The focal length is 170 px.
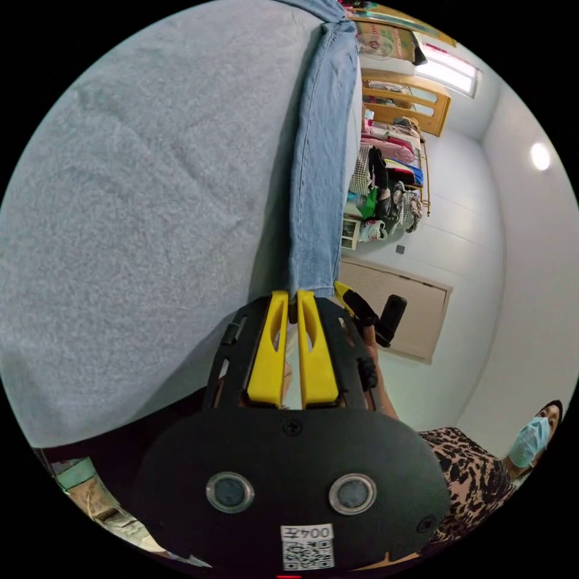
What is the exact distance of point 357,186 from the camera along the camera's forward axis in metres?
1.435

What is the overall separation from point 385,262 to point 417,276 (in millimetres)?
508

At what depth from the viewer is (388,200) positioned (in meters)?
1.634

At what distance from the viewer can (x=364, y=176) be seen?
4.252ft

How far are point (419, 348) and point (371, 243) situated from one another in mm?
1706

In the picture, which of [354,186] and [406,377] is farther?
[406,377]

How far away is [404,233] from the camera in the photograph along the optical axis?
2.074 metres

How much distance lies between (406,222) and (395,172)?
2.089ft

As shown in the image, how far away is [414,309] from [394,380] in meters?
1.130

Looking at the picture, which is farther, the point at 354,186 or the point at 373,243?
the point at 373,243

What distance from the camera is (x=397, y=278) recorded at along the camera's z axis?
2.131 m

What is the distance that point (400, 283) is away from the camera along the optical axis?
2116 mm

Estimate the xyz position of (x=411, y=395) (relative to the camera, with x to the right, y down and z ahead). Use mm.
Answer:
(1886, 1624, 2035)

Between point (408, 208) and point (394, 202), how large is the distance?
19.6 centimetres

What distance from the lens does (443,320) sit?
6.158ft

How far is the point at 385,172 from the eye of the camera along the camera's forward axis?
1.239 m

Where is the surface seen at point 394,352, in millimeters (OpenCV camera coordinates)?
(1490, 851, 2150)

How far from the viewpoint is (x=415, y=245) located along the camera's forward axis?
6.653 feet

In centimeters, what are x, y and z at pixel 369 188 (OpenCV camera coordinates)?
(81.0, -113.1, 149.5)

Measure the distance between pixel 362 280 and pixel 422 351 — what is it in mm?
1425

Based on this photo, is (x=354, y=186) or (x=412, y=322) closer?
(x=354, y=186)
